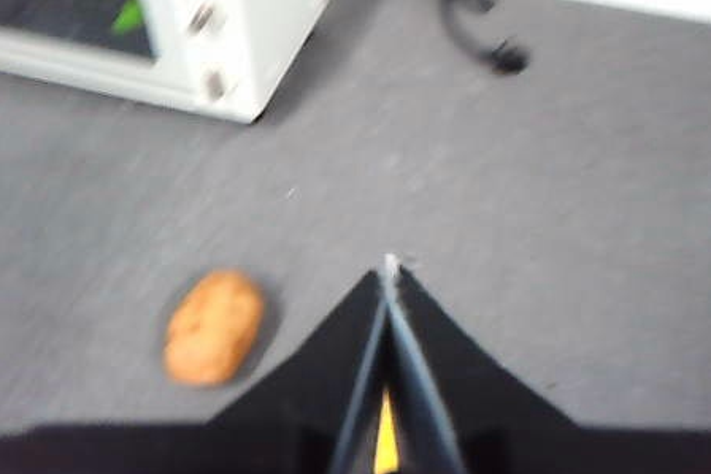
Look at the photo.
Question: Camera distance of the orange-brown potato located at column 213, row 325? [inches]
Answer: 21 inches

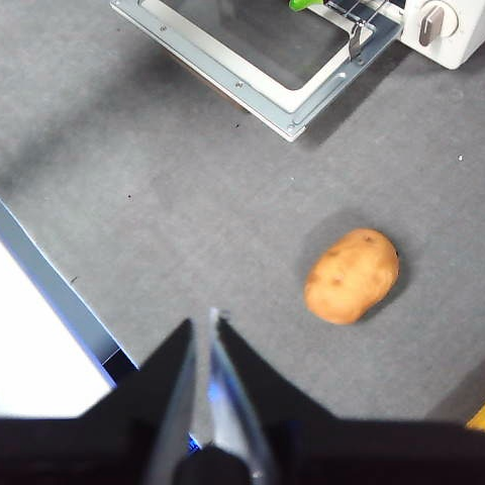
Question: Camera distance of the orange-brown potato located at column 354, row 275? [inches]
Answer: 15 inches

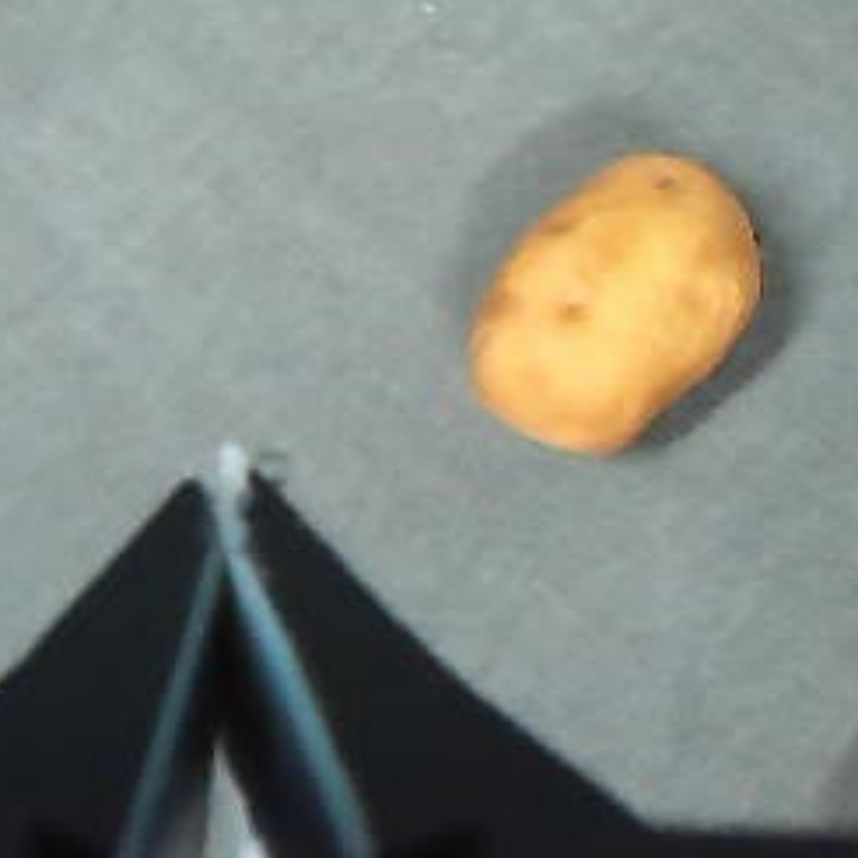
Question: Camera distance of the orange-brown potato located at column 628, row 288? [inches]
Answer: 16 inches

